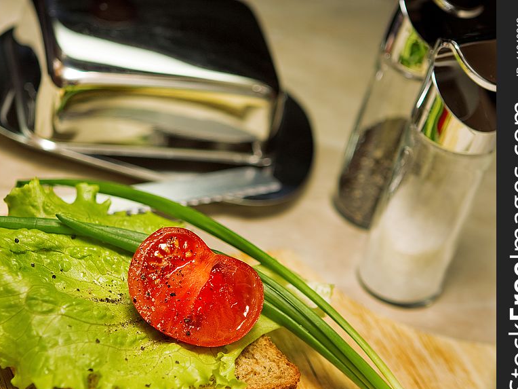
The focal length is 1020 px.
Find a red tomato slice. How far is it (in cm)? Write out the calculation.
Pixel: (194, 290)
Opposite edges: (134, 257), (255, 322)
Span in pixels = sqrt((255 - 134)^2 + (322 - 257)^2) = 137 px
Real span ≈ 3.8 cm
Depth = focal length * real span / span in pixels = 1020 * 3.8 / 137 = 28.3 cm
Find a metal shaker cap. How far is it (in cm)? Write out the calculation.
Pixel: (460, 97)
Opposite edges: (455, 151), (467, 43)
Span in pixels = sqrt((467 - 455)^2 + (151 - 43)^2) = 109 px
Real span ≈ 3.4 cm
Depth = focal length * real span / span in pixels = 1020 * 3.4 / 109 = 31.8 cm
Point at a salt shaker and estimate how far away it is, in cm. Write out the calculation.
Pixel: (434, 176)
Opposite edges: (393, 303), (479, 42)
Span in pixels = sqrt((479 - 393)^2 + (303 - 42)^2) = 275 px
Real span ≈ 9.2 cm
Depth = focal length * real span / span in pixels = 1020 * 9.2 / 275 = 34.1 cm
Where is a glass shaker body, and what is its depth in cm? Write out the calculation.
Pixel: (382, 121)
Opposite edges: (351, 221), (410, 24)
Span in pixels = sqrt((410 - 351)^2 + (221 - 24)^2) = 206 px
Real span ≈ 7.7 cm
Depth = focal length * real span / span in pixels = 1020 * 7.7 / 206 = 38.1 cm
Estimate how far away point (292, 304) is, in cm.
30.3
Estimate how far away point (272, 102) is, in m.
0.38
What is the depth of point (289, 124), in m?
0.42
